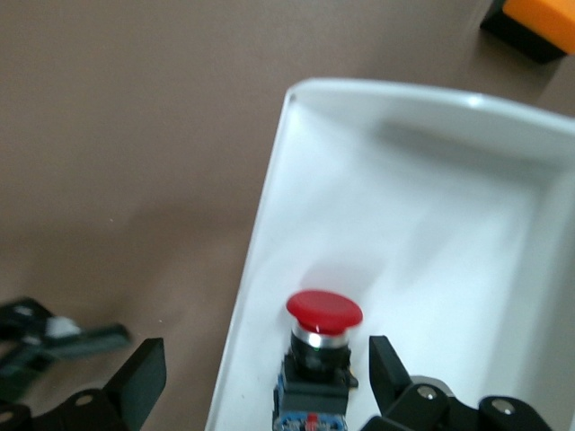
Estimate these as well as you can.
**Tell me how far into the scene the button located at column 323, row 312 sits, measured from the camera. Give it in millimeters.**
approximately 168 millimeters

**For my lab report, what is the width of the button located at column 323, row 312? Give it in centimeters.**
approximately 3.8 centimeters

